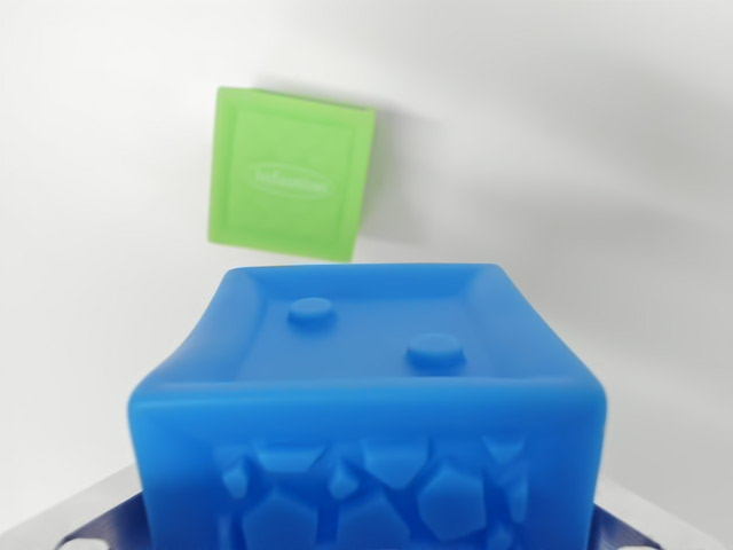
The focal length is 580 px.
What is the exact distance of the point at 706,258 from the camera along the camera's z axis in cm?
26.7

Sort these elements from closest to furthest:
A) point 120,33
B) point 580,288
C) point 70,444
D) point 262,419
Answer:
point 262,419 < point 120,33 < point 580,288 < point 70,444

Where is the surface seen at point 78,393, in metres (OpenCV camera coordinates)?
(-0.145, 0.057, 0.286)

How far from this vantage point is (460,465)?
0.072 meters

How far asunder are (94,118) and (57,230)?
0.177ft

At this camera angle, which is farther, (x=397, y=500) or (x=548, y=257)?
(x=548, y=257)

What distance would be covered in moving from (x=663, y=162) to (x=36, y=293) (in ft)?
0.950

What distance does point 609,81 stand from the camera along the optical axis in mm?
246

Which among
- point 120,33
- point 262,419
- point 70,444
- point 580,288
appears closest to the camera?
point 262,419

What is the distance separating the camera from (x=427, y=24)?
23.9 centimetres

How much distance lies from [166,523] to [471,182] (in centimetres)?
20.8

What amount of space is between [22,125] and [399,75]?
0.162m

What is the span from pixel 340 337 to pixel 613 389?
0.786ft

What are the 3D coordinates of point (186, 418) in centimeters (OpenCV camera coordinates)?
(-2.2, 1.7, 6.9)

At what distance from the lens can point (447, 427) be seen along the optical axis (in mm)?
70

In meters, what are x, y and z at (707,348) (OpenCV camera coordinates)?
(0.159, 0.034, 0.280)

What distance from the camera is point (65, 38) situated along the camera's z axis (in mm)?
240

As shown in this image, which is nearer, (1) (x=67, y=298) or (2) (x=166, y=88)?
(2) (x=166, y=88)

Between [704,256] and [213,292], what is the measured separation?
22.7 centimetres

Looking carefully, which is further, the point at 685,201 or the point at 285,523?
the point at 685,201

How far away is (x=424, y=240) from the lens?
264 mm

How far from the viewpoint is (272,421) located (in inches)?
2.73

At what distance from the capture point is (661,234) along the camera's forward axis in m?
0.264
